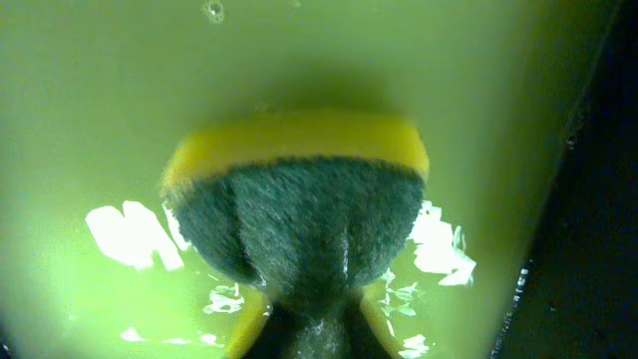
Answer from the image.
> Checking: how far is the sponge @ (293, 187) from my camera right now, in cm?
The sponge @ (293, 187) sits about 7.3 cm away.
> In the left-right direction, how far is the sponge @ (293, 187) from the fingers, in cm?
For the sponge @ (293, 187): 0.5 cm to the left.
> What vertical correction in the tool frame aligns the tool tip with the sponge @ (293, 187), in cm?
A correction of 3.8 cm up.
